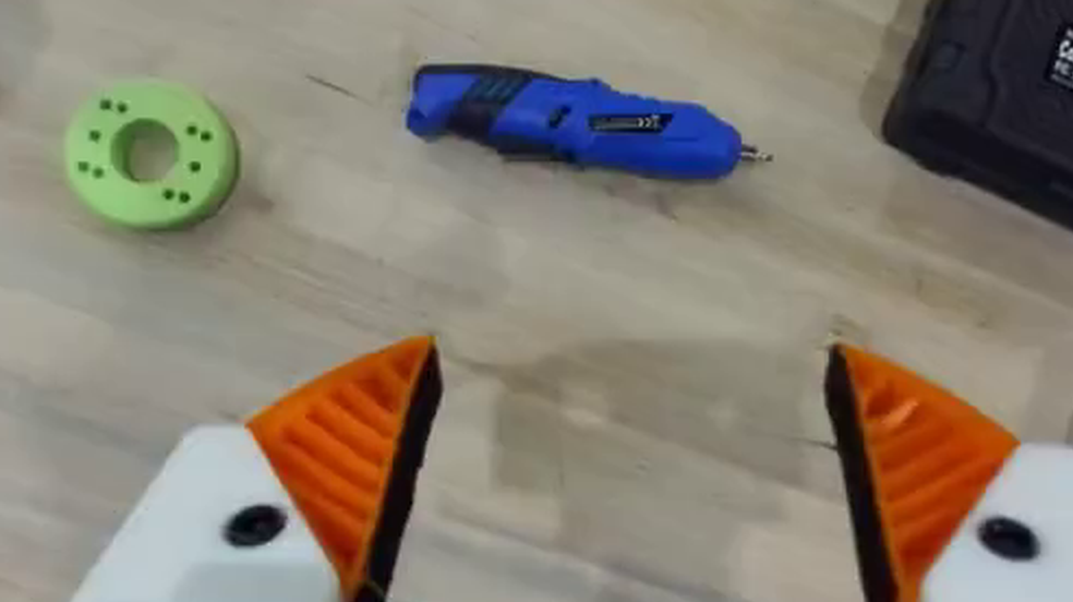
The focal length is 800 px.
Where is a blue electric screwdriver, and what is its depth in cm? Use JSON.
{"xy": [537, 116], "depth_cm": 47.4}
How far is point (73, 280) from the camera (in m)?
0.47
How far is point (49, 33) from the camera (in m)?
0.48
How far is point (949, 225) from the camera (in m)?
0.55
